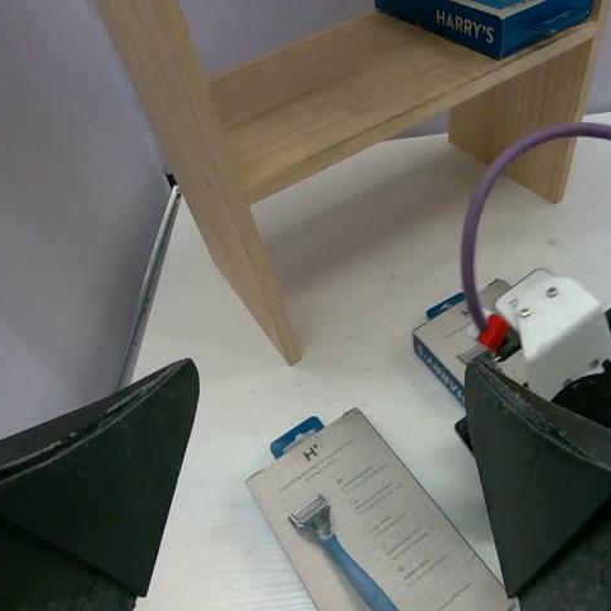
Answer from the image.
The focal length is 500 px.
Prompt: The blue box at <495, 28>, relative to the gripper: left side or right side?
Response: For alignment with the blue box at <495, 28>, the direction of travel is right.

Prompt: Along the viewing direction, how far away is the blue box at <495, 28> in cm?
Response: Measured from the camera, the blue box at <495, 28> is 41.5 centimeters away.

